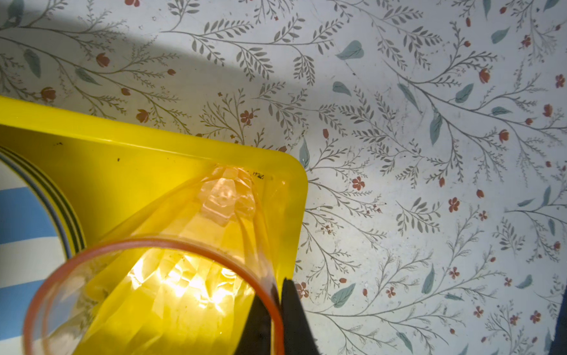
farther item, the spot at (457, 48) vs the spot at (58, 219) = spot at (457, 48)
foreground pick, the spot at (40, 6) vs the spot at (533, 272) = spot at (40, 6)
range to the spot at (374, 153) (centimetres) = 24.5
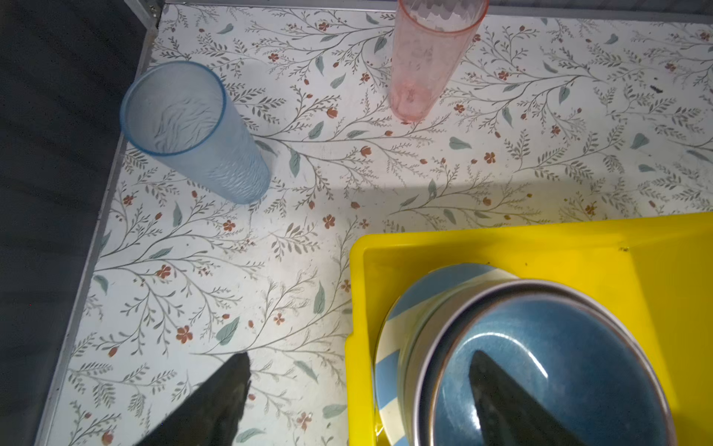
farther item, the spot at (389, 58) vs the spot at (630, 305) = spot at (389, 58)
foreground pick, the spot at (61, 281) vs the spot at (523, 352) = spot at (523, 352)
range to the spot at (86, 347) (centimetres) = 28.7
